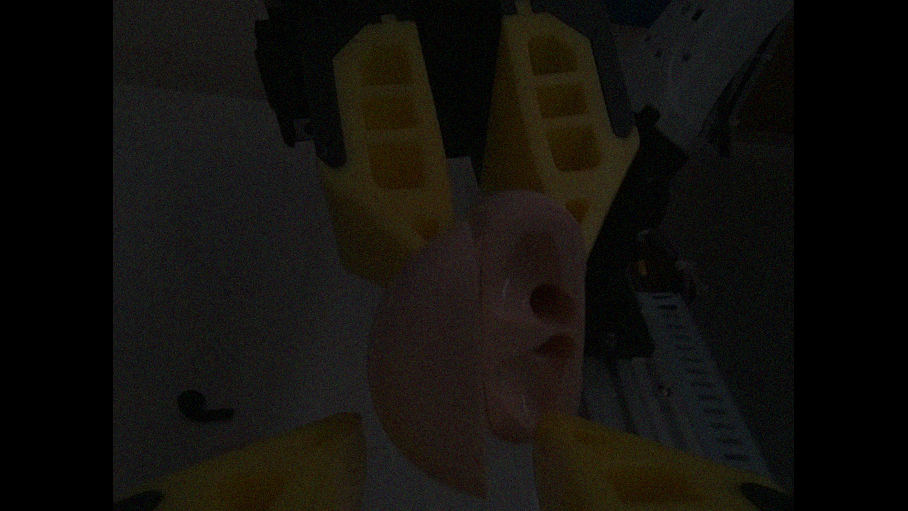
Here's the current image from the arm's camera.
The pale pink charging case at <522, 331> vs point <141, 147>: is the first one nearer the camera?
Yes.
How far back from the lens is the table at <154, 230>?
Roughly 39.8 cm.
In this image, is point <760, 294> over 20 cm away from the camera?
Yes.
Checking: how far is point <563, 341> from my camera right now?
Roughly 9.0 cm.
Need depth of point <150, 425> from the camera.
Roughly 27.9 cm.
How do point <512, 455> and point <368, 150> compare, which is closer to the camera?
Point <368, 150>.
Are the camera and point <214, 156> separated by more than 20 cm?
Yes.
